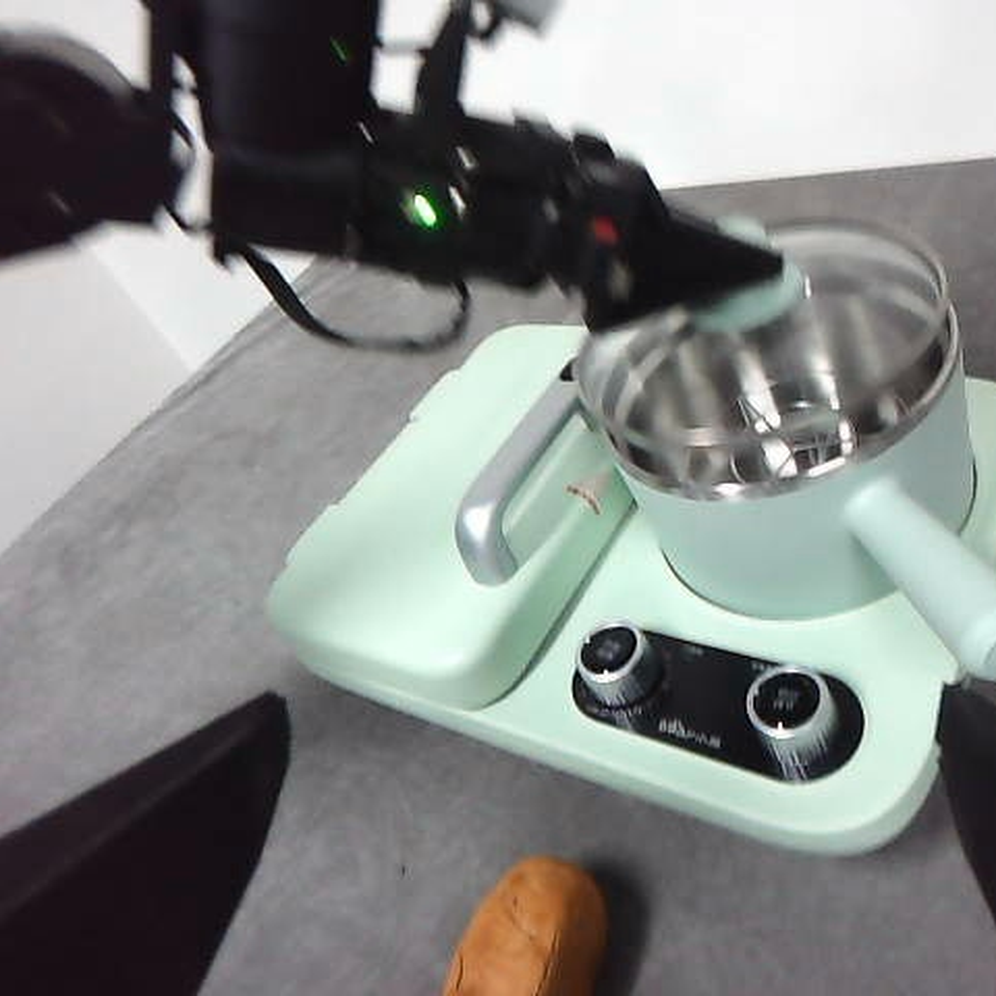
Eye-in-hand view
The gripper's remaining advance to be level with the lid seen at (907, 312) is 293 mm.
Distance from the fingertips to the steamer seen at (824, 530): 257 mm.
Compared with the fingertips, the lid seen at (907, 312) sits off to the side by 125 mm right.
